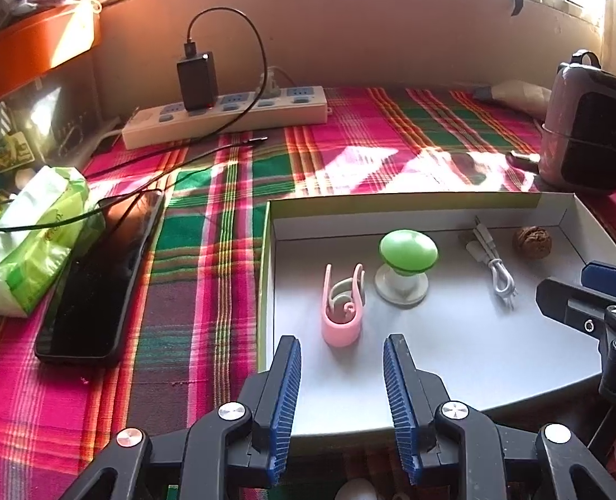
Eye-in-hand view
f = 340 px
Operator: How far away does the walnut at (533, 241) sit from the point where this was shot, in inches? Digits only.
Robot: 7.8
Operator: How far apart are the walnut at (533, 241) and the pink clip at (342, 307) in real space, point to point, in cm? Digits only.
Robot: 13.9
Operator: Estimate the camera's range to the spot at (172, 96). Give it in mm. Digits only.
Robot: 480
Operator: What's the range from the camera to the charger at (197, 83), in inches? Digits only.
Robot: 14.0
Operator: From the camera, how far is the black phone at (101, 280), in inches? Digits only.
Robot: 8.3
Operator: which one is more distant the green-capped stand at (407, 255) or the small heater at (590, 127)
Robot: small heater
